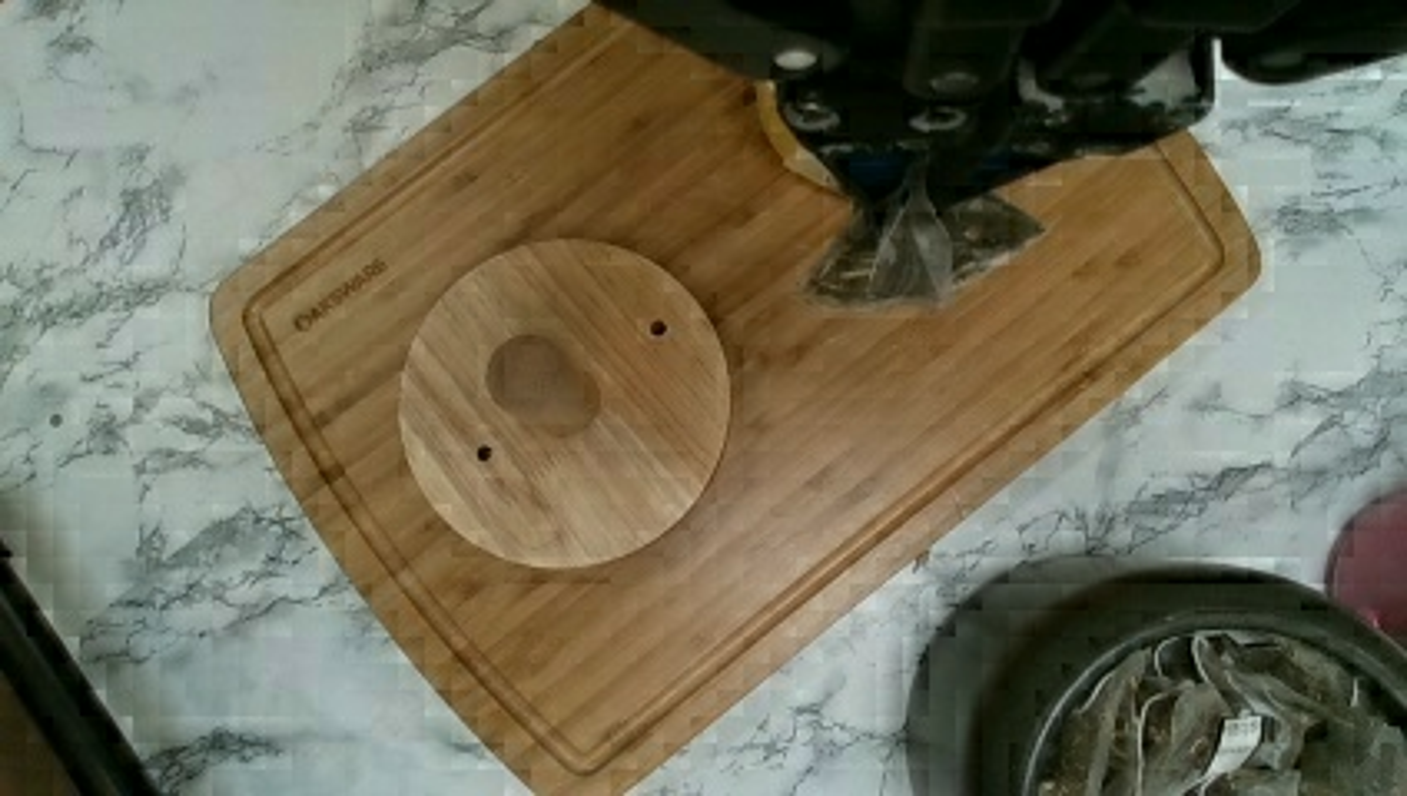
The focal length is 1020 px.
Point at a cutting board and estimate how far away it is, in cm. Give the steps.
Position in the image: (413, 184)
Edge pixels: (526, 58), (924, 551)
Size in pixels = sqrt((924 - 526)**2 + (551 - 58)**2) = 634 px
True size ~ 29.9 cm
Depth = focal length * true size / size in pixels = 1020 * 29.9 / 634 = 48.1 cm
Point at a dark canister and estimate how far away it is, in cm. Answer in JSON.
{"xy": [997, 661], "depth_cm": 34.5}
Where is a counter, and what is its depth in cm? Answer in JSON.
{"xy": [134, 114], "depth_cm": 51.9}
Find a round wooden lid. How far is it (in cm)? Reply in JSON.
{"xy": [565, 402], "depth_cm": 38.2}
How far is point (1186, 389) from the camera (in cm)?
46.3
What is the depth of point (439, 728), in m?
0.462
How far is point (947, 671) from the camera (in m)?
0.444
